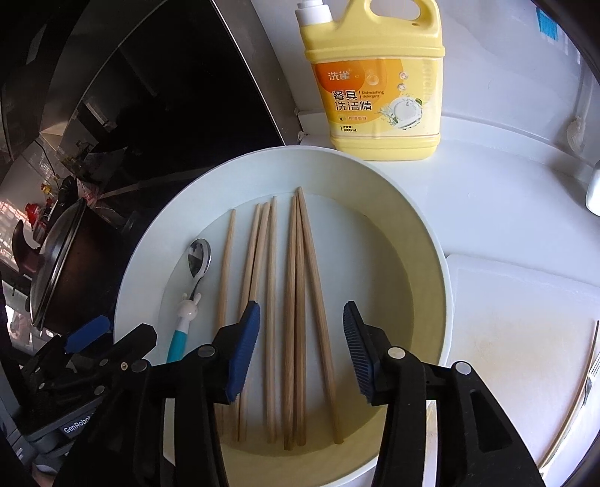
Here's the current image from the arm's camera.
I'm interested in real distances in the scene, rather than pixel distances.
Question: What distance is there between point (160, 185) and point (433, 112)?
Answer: 516mm.

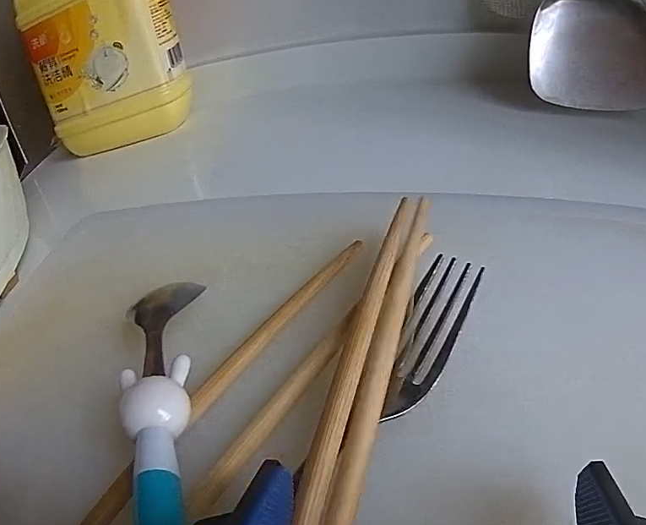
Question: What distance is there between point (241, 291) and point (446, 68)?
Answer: 282mm.

